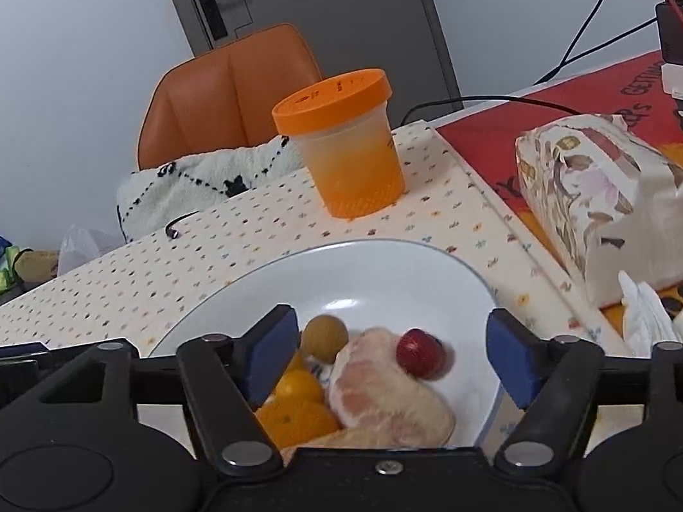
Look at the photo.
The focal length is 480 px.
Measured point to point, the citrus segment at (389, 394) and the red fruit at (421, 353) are 2.4cm apart.
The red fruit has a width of 2.4cm.
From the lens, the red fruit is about 21.0cm away.
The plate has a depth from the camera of 27.7cm.
